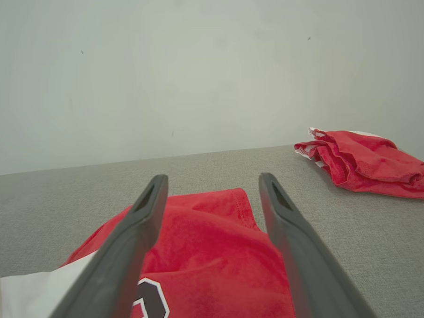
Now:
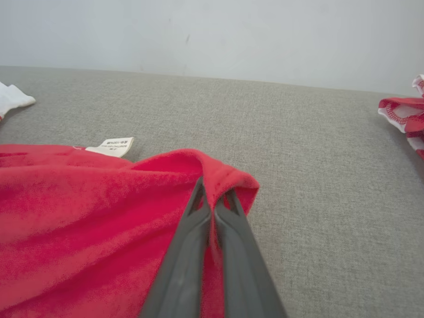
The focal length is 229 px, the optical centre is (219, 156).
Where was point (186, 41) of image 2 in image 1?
[172, 135]
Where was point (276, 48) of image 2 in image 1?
[235, 129]
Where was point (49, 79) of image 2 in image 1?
[85, 172]
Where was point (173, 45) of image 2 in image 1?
[163, 139]
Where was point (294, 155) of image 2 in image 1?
[251, 182]
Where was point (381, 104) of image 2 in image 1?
[295, 147]
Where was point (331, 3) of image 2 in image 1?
[262, 98]
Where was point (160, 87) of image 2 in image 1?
[163, 164]
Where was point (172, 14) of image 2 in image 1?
[161, 119]
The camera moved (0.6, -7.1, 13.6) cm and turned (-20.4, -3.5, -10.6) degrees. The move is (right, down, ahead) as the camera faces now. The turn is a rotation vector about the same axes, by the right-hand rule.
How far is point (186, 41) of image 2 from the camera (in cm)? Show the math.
In image 1: (172, 135)
Lens distortion: small
Without the rotation = (172, 135) rotated by (20.4, 3.5, 10.6) degrees = (195, 39)
Disparity in x = 195 - 186 = 9 px, too small to triangulate
Depth ≈ 45.6 cm
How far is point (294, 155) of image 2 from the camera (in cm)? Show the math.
In image 1: (251, 182)
Lens distortion: small
Without the rotation = (251, 182) rotated by (20.4, 3.5, 10.6) degrees = (268, 107)
Disparity in y = 107 - 155 = -48 px
Pixels from centre = 107 - 156 = -49 px
Depth = (focal length × move down - pixels from centre × move ahead) / disparity = (229 × (-7.1) - (-49) × 13.6) / (-48) = (-1625.9 - (-666.4)) / (-48) = -959.5 / (-48) = 20.0 cm
